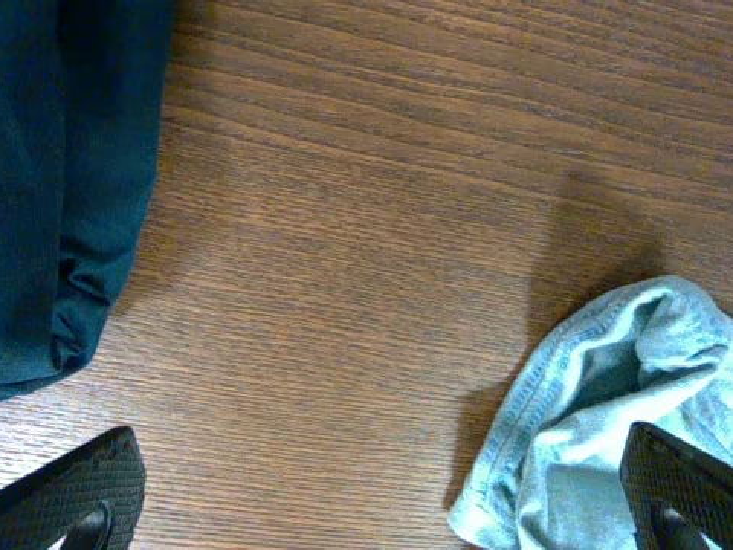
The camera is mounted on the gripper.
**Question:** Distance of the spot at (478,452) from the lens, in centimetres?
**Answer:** About 16.7 centimetres from the camera.

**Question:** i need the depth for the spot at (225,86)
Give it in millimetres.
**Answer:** 144 millimetres or so.

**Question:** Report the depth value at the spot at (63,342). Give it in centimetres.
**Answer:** 12.9 centimetres or so.

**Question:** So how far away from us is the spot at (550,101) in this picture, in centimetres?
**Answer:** Roughly 14.5 centimetres from the viewpoint.

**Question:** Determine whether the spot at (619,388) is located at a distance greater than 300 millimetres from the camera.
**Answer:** no

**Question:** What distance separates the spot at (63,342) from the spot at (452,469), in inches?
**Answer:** roughly 4.9 inches

